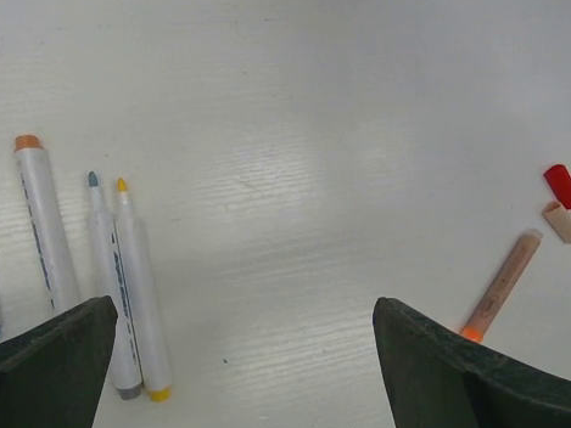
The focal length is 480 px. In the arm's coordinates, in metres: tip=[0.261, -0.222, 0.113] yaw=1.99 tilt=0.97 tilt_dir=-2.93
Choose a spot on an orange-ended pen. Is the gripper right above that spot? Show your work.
Orange-ended pen: pixel (528, 242)
Where the gripper would land: (194, 296)
Gap right in the image ≈ 0.214 m
Gap up in the image ≈ 0.031 m
Image right, in the arm's axes = (cos(yaw), sin(yaw)) = (cos(1.99), sin(1.99)) = (-0.407, 0.913)
Image up, in the arm's axes = (-sin(yaw), cos(yaw)) = (-0.913, -0.407)
Move = gap right × image right + gap up × image up = 0.214 × (-0.407, 0.913) + 0.031 × (-0.913, -0.407) = (-0.115, 0.183) m
Target = tip + move = (0.261, -0.222) + (-0.115, 0.183) = (0.146, -0.039) m
Length of the move = √((-0.115)² + 0.183²) = 0.216 m
Lined up (within 0.02 m)? 0.216 ≥ 0.02, so no
